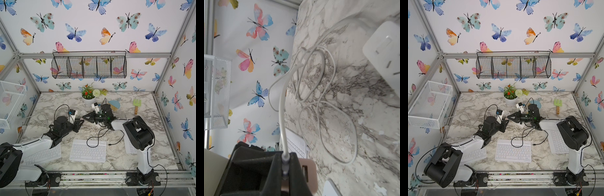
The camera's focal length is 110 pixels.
Determine whether pixel (212, 146) is located at a distance greater than 30 centimetres from the camera.

yes

Give the depth of pixel (390, 105) relative to the camera. Roughly is fine. Say it as you would aloud.

sixteen centimetres

Not the pixel distance, the real one: how far is pixel (235, 58) from pixel (239, 40)? Roughly is fine. Say it as you would aloud.

nine centimetres

From the camera's point of view, is pixel (373, 125) more than 30 centimetres away?

no

Give the depth of pixel (239, 40) relative to the camera. Roughly is fine. Say it as you would aloud.

fifty centimetres

